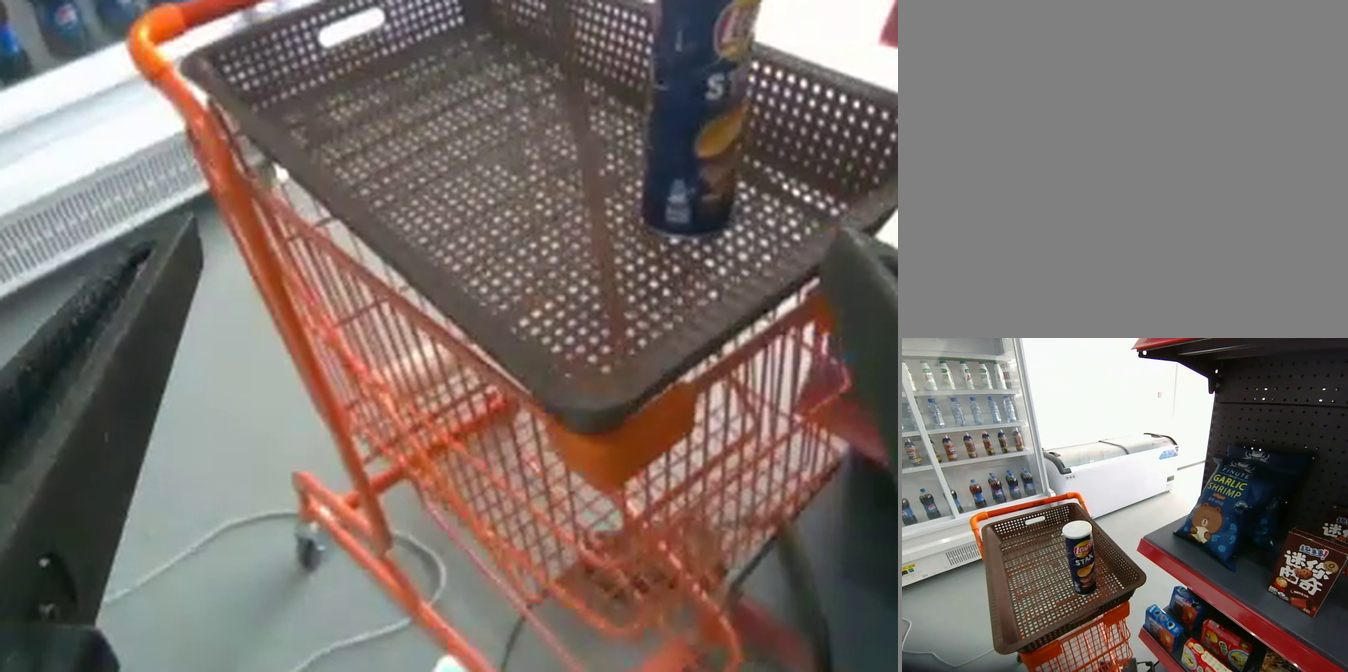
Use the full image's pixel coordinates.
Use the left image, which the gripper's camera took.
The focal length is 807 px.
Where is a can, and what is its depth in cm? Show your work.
Pixel: (705, 76)
Edge pixels: (655, 79), (744, 93)
Apparent span = √((744 − 655)² + (93 − 79)²) = 90 px
Actual span ≈ 5.5 cm
Distance from the camera = focal length × actual span / apparent span = 807 × 5.5 / 90 = 49.3 cm
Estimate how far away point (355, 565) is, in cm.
128.3
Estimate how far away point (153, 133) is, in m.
1.740
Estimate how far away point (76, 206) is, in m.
1.748
